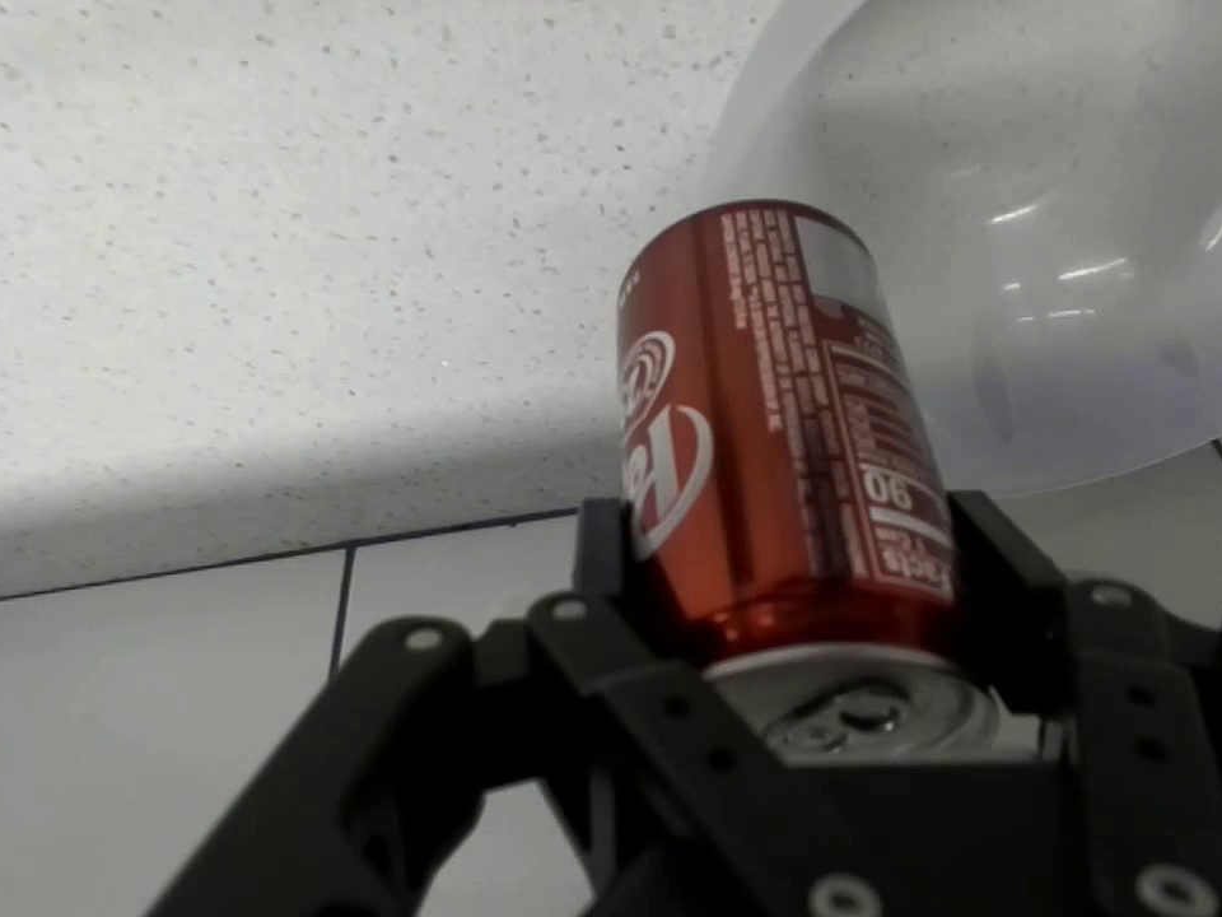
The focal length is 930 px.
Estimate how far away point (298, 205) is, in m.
0.31
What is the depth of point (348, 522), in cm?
44.8
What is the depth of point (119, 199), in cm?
30.6
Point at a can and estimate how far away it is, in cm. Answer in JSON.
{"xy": [788, 530], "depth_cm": 13.5}
